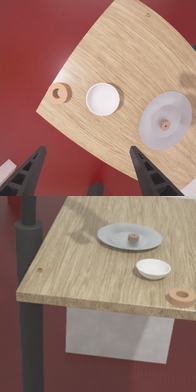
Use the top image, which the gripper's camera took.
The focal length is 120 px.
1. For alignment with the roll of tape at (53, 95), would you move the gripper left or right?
Left
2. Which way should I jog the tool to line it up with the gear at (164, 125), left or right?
Right
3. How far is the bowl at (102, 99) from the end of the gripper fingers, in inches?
10.3 inches
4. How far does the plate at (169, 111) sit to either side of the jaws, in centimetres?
Right 26.2 centimetres
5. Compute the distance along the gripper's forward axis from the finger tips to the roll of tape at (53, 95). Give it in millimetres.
269 millimetres
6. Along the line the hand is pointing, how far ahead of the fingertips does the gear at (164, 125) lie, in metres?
0.197 metres
